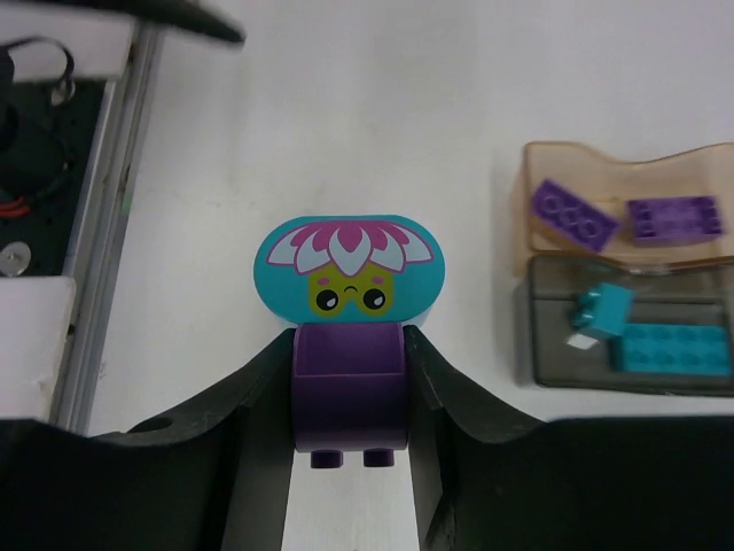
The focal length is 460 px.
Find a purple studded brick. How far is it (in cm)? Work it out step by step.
Pixel: (350, 378)
Endpoints: (349, 324), (349, 450)
Size in the image = 450 − 324 = 126 px
Real size ≈ 3.6 cm
Distance from the camera = focal length × real size / size in the image = 460 × 3.6 / 126 = 13.1 cm
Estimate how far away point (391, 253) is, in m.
0.15
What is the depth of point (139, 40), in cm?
44.5
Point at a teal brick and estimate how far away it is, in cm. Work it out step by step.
Pixel: (648, 347)
Endpoints: (671, 373), (672, 325)
Size in the image = √((672 − 671)² + (373 − 325)²) = 48 px
Real size ≈ 3.2 cm
Distance from the camera = focal length × real size / size in the image = 460 × 3.2 / 48 = 30.7 cm
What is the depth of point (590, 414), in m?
0.31
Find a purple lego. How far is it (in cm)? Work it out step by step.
Pixel: (577, 220)
Endpoints: (562, 234), (583, 200)
Size in the image = √((583 − 562)² + (234 − 200)²) = 40 px
Real size ≈ 2.9 cm
Distance from the camera = focal length × real size / size in the image = 460 × 2.9 / 40 = 33.4 cm
